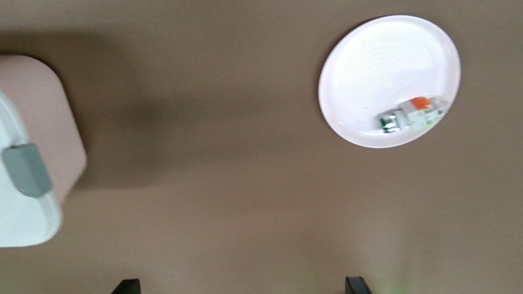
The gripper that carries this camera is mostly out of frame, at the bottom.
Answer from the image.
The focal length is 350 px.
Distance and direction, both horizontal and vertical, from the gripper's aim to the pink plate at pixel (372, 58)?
right by 155 mm, up by 157 mm

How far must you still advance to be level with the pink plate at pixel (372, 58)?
317 mm

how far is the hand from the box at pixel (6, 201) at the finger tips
380 mm

